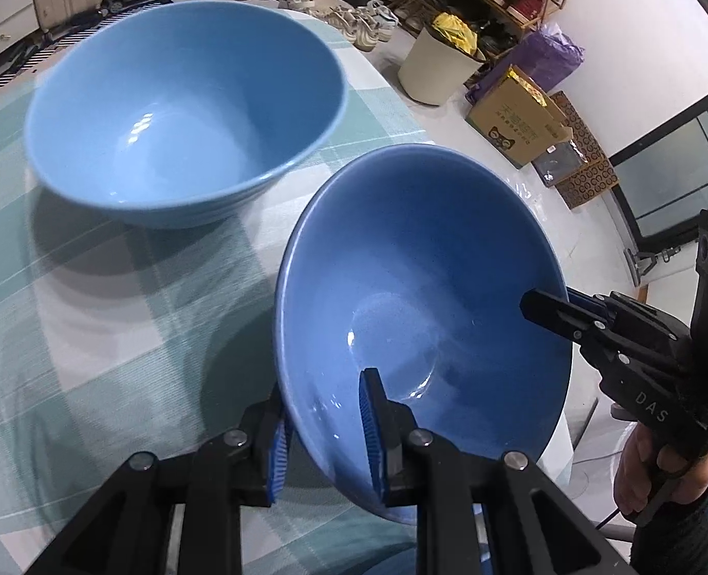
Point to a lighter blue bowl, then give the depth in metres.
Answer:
(188, 109), 0.171 metres

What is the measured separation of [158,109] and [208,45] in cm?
5.6

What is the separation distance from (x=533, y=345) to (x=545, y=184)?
54.26 inches

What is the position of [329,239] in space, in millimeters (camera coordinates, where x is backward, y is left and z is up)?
(-134, 11, 21)

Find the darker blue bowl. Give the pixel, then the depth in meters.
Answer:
(414,304), 0.182 meters

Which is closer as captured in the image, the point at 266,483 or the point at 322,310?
the point at 266,483

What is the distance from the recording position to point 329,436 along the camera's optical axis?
108 millimetres

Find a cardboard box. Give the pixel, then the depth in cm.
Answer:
(517, 125), 94.1 cm

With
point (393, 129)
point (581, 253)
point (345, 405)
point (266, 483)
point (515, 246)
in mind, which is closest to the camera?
point (266, 483)

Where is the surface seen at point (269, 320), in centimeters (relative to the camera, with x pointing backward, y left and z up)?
(-18.3, 5.0, -1.9)

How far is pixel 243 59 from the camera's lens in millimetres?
156

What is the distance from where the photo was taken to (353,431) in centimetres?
12.7

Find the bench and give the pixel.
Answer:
[49, 314]

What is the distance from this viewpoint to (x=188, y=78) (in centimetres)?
15.9

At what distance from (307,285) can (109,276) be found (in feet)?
0.431

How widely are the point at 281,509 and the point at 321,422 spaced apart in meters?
0.103

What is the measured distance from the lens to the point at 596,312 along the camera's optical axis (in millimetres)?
144

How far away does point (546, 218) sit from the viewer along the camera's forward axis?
1.106 m

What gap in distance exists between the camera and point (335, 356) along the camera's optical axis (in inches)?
5.81

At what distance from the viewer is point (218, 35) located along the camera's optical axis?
0.464 ft

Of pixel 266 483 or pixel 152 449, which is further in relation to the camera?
pixel 152 449
